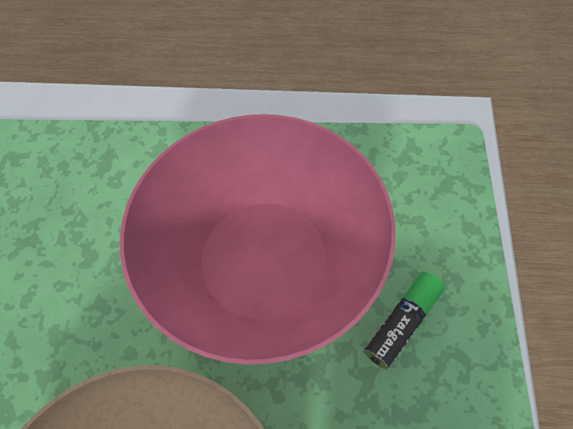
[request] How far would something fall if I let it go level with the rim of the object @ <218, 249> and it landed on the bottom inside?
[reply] 5.4cm
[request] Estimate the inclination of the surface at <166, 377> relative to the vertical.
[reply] 17 deg
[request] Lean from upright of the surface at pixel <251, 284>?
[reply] 90 deg
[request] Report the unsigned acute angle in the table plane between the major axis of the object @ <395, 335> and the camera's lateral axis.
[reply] 51 deg
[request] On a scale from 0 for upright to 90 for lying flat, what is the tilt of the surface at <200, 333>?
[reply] 34 deg
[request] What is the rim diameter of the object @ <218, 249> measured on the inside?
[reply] 15.6cm
